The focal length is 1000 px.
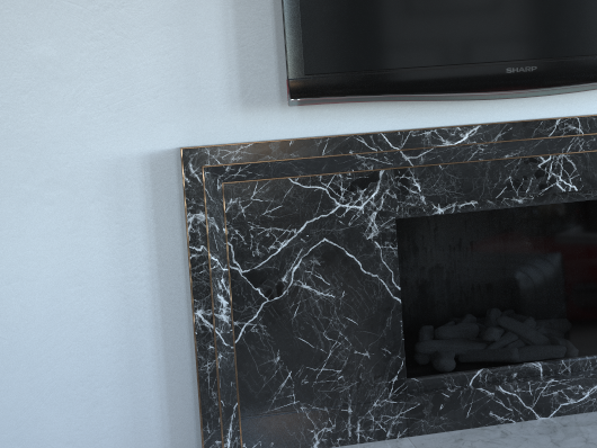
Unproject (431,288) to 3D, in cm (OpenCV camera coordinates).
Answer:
(34, 16, 257)

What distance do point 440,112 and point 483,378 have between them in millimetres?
696

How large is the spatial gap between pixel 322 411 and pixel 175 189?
654 millimetres

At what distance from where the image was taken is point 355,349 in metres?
2.51

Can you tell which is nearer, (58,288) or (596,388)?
(58,288)

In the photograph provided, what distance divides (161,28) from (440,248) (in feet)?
2.93

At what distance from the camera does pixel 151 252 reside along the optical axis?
2.44m

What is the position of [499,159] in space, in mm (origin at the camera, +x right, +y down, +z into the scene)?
(507, -163, 2505)

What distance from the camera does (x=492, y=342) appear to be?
103 inches

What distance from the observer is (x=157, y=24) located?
2.37m

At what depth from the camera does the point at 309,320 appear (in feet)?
8.15

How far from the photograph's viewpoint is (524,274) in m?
2.61

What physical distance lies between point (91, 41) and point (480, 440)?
1.35 meters

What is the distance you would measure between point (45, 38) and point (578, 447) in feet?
5.18

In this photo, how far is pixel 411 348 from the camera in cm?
258

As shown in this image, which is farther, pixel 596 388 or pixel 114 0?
pixel 596 388

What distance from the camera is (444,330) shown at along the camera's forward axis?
2.59 m

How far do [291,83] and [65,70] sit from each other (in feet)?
1.76

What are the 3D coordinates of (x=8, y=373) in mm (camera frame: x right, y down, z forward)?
(-681, 346, 2425)

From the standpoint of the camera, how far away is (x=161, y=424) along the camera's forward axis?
8.19 ft
